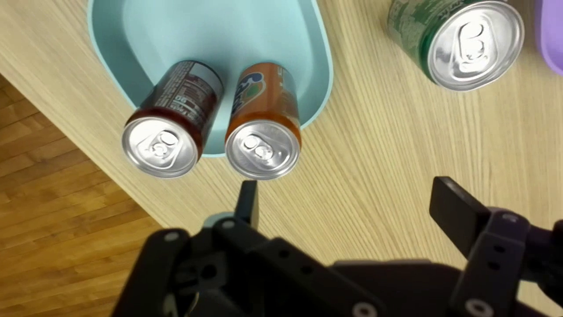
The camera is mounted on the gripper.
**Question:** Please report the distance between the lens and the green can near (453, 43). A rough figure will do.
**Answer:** 19 cm.

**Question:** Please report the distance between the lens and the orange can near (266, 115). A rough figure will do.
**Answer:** 22 cm.

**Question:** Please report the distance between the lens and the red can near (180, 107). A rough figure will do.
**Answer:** 23 cm.

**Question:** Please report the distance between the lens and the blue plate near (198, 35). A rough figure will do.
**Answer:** 28 cm.

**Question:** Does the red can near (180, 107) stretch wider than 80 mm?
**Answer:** No.

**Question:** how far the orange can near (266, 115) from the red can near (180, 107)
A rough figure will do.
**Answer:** 6 cm.

